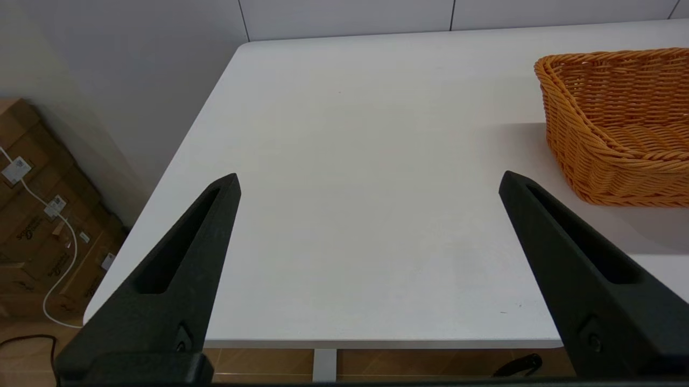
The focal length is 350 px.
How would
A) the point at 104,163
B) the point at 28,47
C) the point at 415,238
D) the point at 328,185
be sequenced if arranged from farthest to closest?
1. the point at 104,163
2. the point at 28,47
3. the point at 328,185
4. the point at 415,238

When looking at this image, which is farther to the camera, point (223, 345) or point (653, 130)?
point (653, 130)

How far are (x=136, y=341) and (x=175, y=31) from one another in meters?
0.797

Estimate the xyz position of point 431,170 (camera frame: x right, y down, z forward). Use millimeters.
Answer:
(96, -33, 409)

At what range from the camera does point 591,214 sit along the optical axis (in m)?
0.353

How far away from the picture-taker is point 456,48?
0.634 m

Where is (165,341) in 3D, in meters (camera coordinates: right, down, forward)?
(-0.036, 0.028, 0.068)

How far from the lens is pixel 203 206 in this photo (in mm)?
100

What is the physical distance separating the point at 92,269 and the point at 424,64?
1.195 m

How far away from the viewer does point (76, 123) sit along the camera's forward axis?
0.895 metres

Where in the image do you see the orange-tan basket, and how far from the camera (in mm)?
[618, 123], 447 mm

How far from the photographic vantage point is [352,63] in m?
0.605

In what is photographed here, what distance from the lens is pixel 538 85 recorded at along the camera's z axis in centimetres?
53.3

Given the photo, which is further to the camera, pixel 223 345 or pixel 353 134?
pixel 353 134

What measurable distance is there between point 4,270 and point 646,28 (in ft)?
5.090

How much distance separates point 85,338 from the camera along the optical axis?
0.208 feet

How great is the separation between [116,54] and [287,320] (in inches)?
29.93

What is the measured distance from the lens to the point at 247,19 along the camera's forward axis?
2.202 ft
